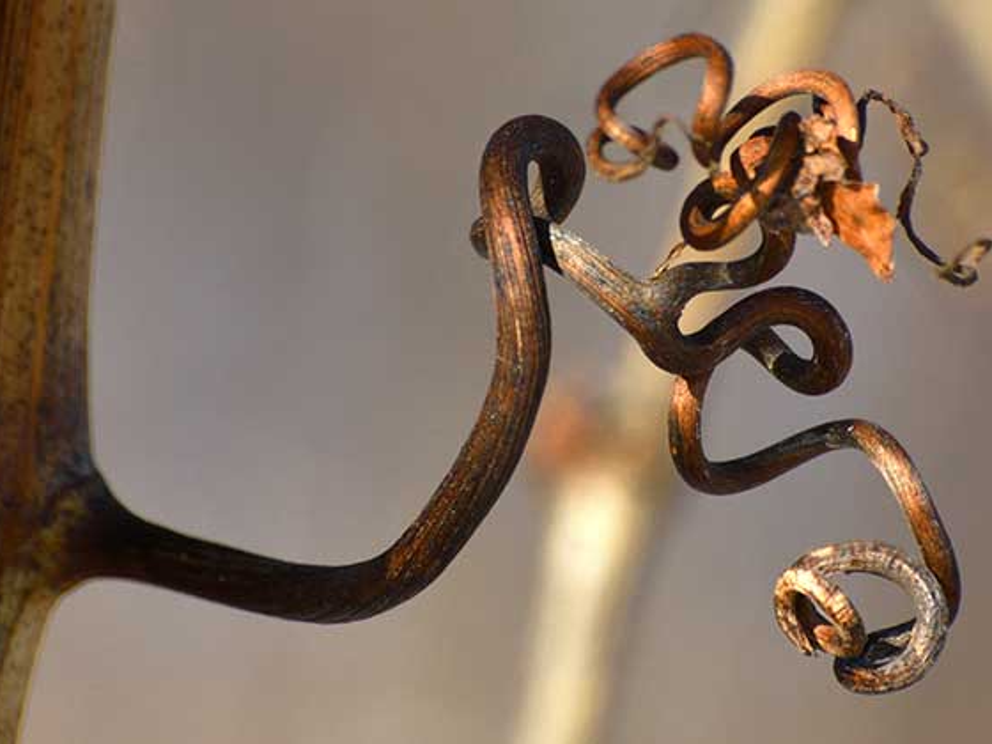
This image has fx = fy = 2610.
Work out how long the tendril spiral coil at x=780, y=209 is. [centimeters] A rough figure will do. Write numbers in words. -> Three centimetres.
